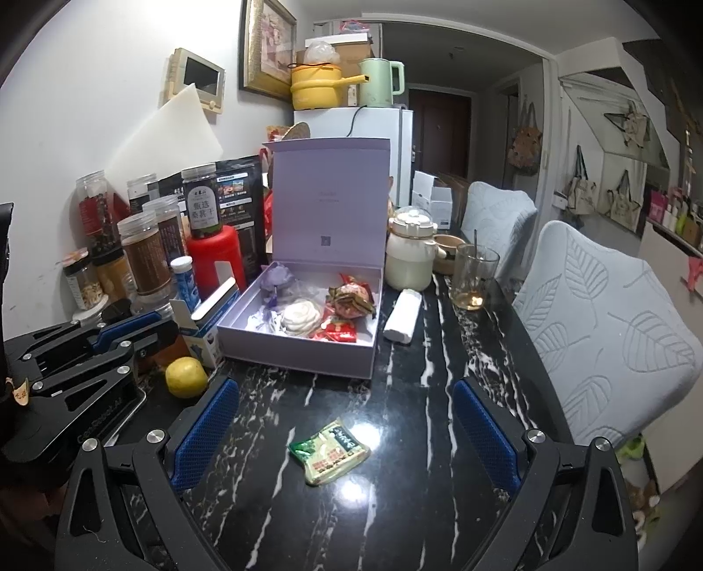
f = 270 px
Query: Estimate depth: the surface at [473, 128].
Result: The surface at [473, 128] sits about 2.884m away.
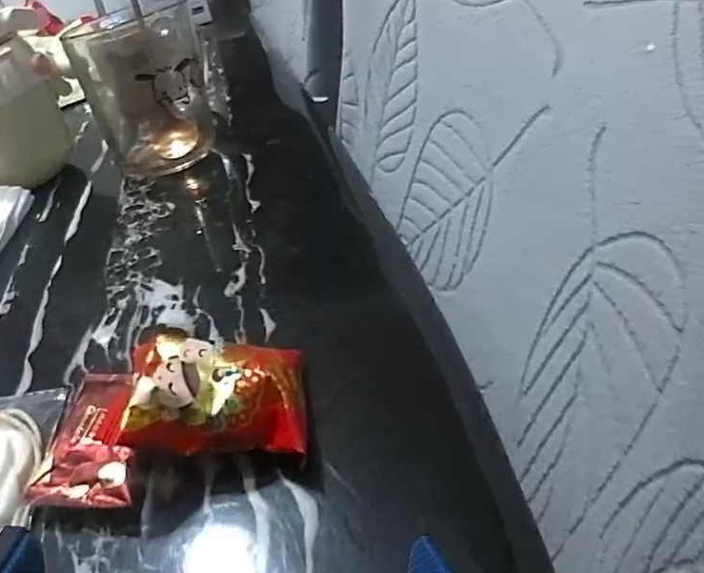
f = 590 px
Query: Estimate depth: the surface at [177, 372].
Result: The surface at [177, 372] sits about 0.173m away.
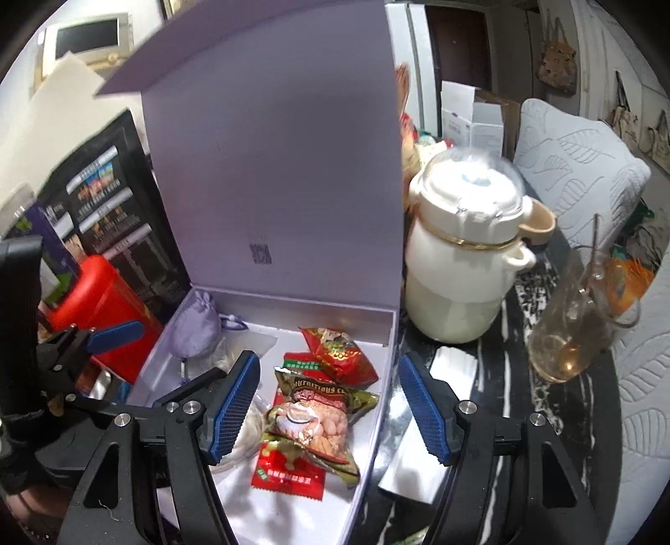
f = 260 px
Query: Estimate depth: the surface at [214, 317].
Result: The surface at [214, 317] sits about 0.233m away.
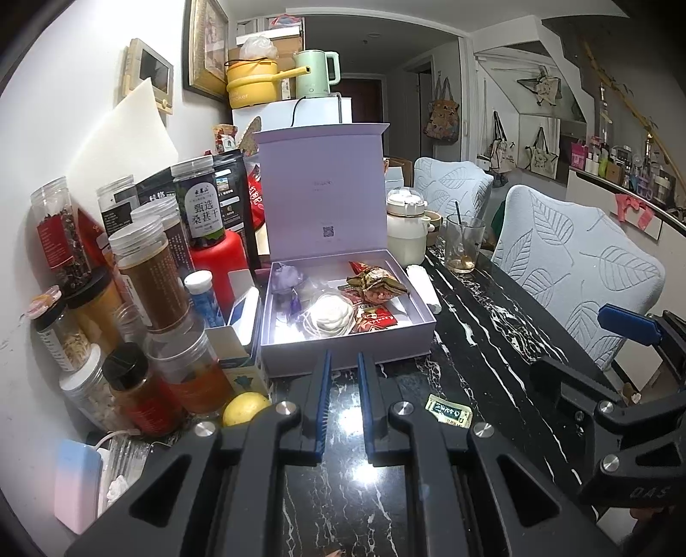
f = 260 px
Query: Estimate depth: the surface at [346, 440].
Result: The surface at [346, 440] sits about 0.244m away.
